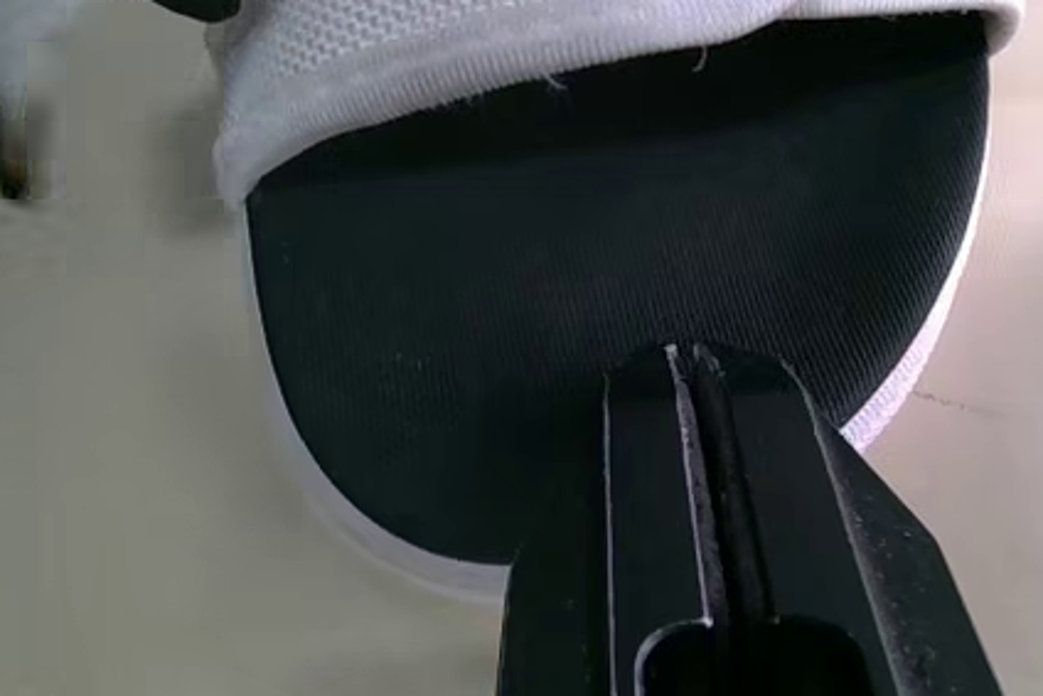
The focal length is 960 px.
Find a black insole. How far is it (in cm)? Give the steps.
Position in the image: (761, 193)
Endpoints: (282, 389), (972, 191)
Size in the image = sqrt((972 - 282)**2 + (389 - 191)**2) = 718 px
Real size ~ 8.4 cm
Depth = focal length * real size / size in the image = 960 * 8.4 / 718 = 11.2 cm
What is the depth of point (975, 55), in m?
0.117
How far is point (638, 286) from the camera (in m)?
0.110
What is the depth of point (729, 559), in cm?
6.3
